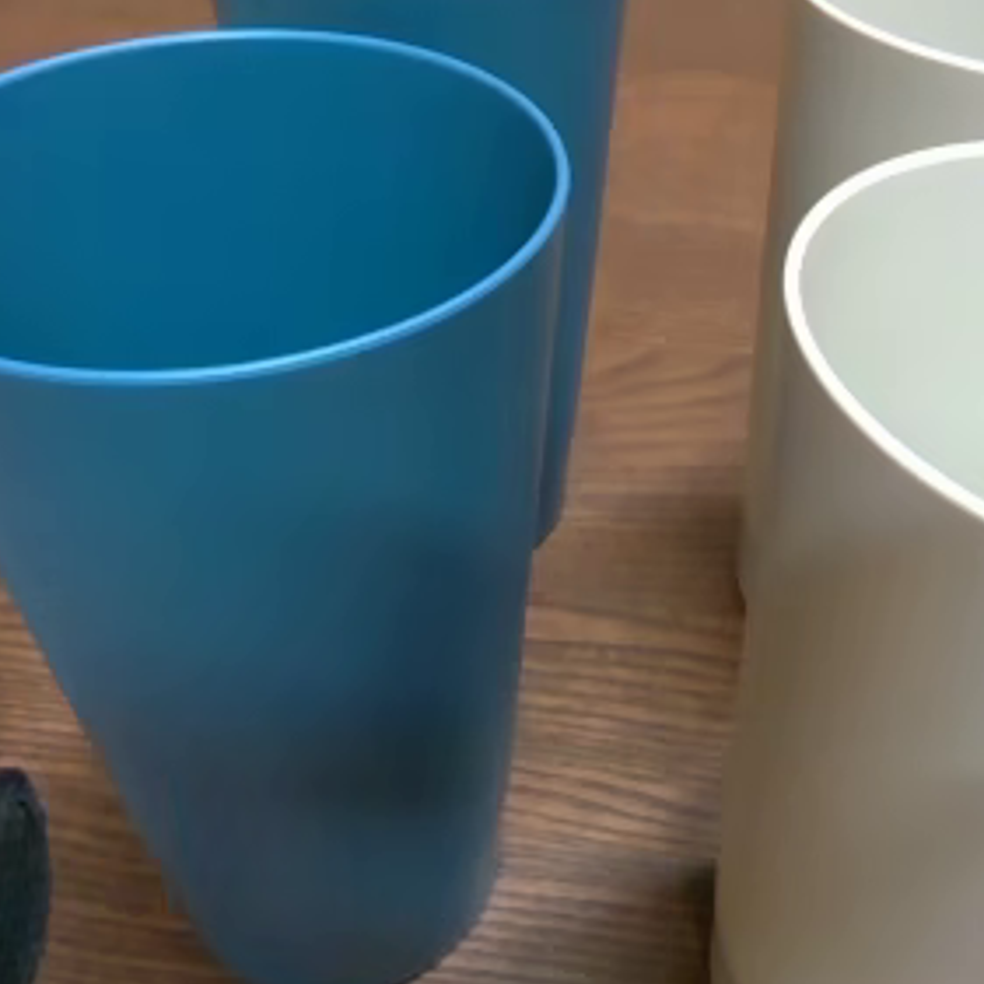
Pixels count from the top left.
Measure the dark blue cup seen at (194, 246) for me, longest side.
133 mm
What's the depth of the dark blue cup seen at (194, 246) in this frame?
186 mm
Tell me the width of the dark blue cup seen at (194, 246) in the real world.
76 mm
